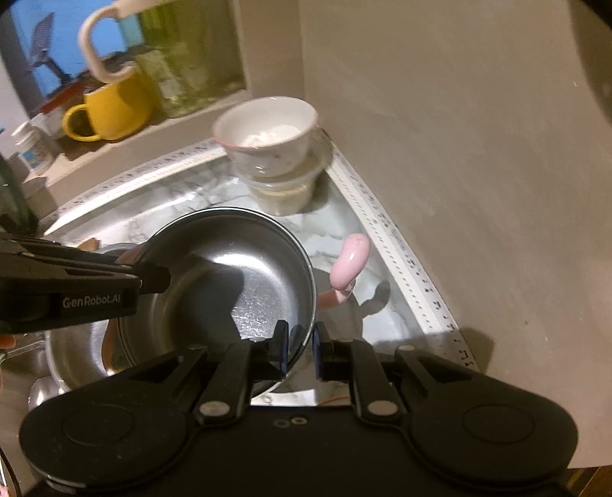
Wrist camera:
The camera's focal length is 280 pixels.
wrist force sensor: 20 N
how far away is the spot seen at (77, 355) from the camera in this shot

10.2 in

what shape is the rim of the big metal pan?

Round, roughly a circle

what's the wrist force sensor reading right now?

The wrist force sensor reads 20 N.

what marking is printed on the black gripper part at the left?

It has "GenRobot.AI" printed on it in light lettering.

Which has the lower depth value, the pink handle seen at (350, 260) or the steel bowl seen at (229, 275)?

the pink handle

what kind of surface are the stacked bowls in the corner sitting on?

They're on a white and grey marble-look countertop.

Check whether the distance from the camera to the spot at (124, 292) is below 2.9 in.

no

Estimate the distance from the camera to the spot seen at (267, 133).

13.0 in

